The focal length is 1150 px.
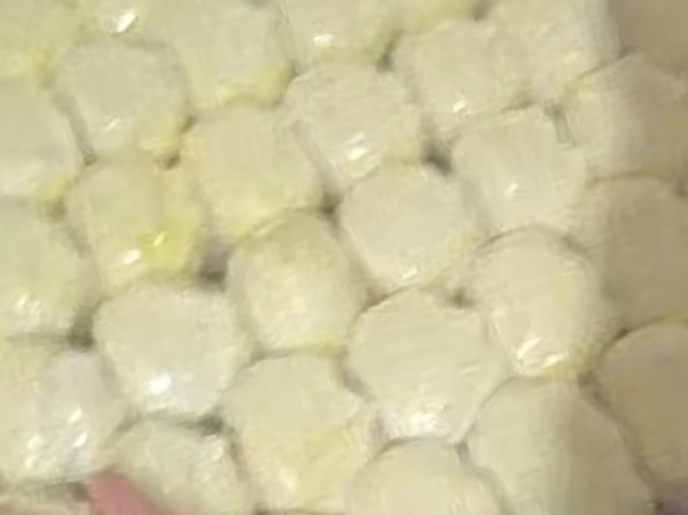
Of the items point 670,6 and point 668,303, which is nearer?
point 668,303

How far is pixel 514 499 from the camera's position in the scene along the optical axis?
0.392 meters

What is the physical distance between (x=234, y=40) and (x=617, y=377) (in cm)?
20.9

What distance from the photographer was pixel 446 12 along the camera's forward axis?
1.574 feet

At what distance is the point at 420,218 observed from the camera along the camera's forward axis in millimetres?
444

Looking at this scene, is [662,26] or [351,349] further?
[662,26]

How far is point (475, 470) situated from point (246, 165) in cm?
15.1

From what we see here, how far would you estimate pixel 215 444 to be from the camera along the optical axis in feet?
1.334

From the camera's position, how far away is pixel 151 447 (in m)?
0.400

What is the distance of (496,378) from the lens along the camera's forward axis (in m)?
0.412

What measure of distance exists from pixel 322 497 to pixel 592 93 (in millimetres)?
193

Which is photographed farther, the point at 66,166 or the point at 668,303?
the point at 66,166

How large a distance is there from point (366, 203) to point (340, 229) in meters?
0.018

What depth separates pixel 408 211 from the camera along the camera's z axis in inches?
17.54

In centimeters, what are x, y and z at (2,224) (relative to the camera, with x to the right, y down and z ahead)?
(-13.3, -1.3, 45.3)

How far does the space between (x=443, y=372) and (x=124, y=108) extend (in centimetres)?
17.0

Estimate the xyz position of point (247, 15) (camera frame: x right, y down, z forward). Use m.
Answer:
(-0.041, -0.102, 0.487)

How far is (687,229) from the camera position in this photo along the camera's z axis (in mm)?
428

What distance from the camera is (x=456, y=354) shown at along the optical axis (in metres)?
0.416

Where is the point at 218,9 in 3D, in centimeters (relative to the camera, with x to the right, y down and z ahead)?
(-5.3, -10.5, 48.9)

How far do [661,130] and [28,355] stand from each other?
0.841 ft
